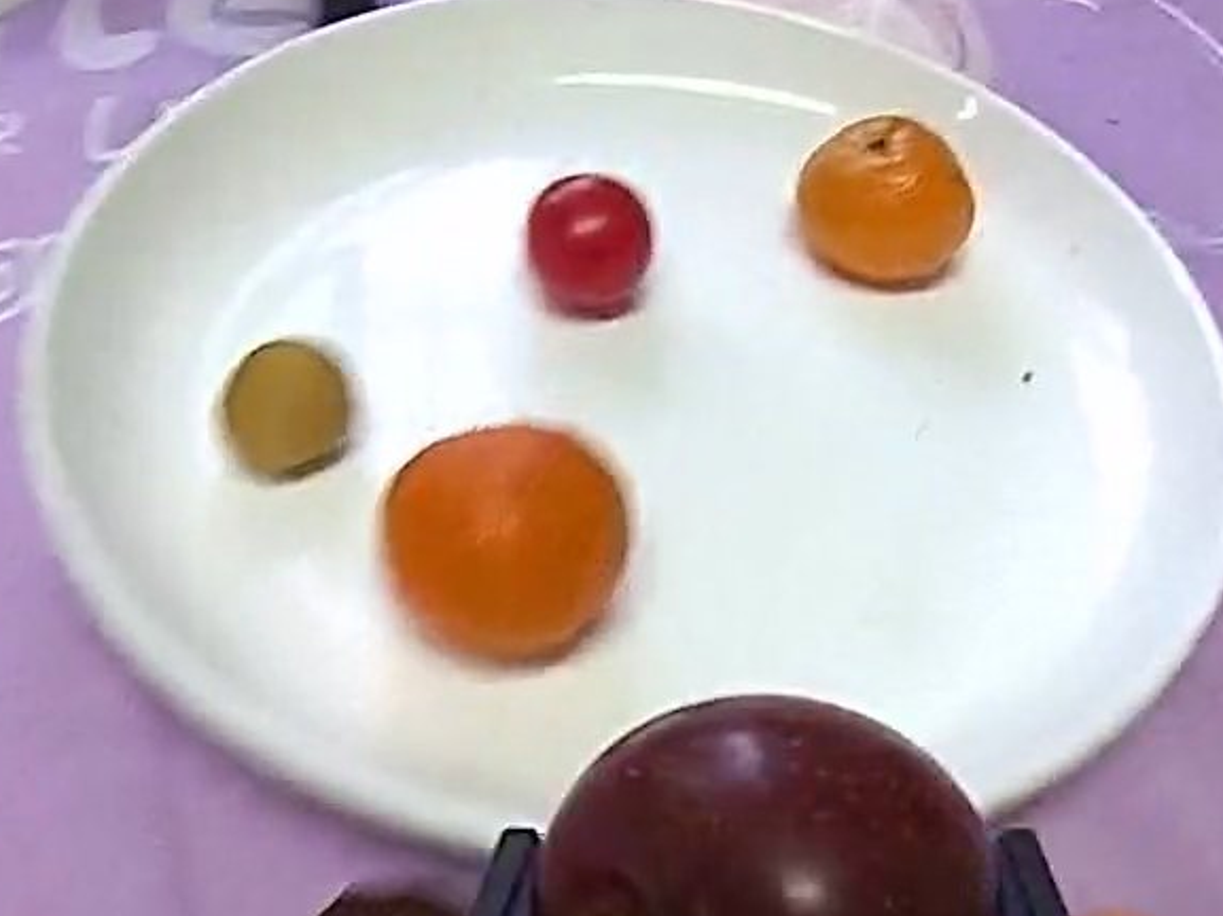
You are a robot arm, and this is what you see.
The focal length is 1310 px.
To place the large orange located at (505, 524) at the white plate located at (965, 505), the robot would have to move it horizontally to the right in the image.
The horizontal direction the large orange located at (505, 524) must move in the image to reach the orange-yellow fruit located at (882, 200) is right.
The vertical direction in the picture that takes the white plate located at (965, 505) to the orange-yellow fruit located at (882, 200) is up.
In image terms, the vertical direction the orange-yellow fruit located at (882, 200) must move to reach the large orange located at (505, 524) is down.
